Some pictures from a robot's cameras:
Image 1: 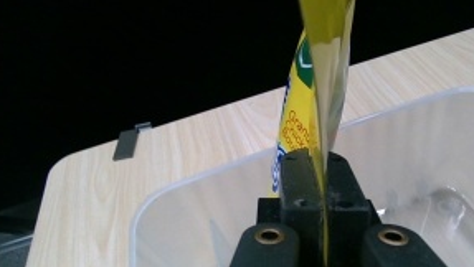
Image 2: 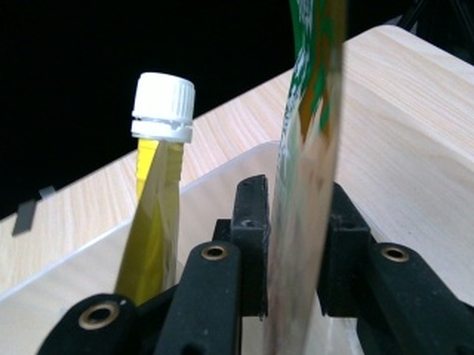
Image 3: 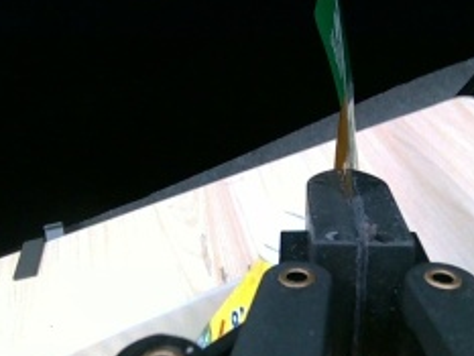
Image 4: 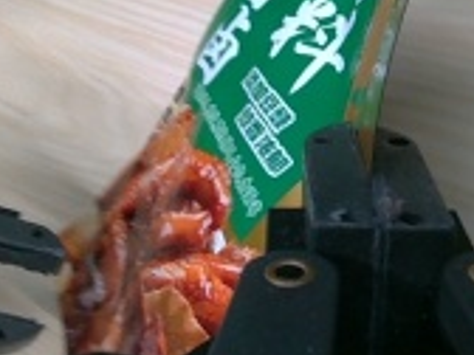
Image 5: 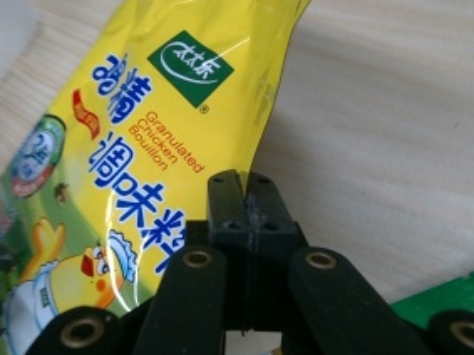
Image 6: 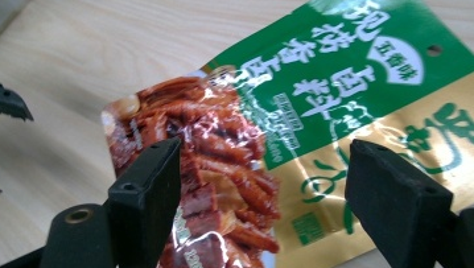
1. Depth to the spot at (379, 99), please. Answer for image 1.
The depth of the spot at (379, 99) is 36.6 cm.
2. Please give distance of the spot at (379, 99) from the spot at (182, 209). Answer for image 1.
A straight line from the spot at (379, 99) to the spot at (182, 209) would be 24.6 cm long.
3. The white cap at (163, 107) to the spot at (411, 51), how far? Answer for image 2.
Going straight from the white cap at (163, 107) to the spot at (411, 51) covers 37.5 cm.
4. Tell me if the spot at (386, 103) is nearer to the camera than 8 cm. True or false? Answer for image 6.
False.
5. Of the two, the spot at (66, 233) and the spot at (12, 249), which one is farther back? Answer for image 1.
Checking the spot at (66, 233) against the spot at (12, 249), the farther from the camera turns out to be the spot at (12, 249).
